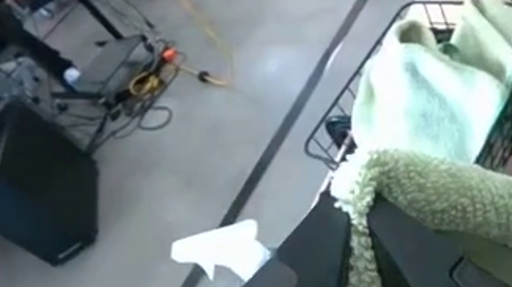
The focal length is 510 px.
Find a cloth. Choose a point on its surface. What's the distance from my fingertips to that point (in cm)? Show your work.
Where the fingertips would meet: pixel (354, 214), depth ~ 11.0 cm
Cloth: pixel (434, 85), depth ~ 56.7 cm
Ahead = object depth - fingertip depth = 56.7 - 11.0 = 45.7 cm
Right of the fingertips ~ 13.1 cm
Down from the fingertips ~ -6.2 cm
Distance = sqrt(ahead**2 + right**2 + down**2) = sqrt(45.7**2 + 13.1**2 + (-6.2)**2) = 47.9 cm
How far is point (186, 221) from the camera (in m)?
2.181
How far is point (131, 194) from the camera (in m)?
2.496
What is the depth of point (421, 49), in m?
0.567
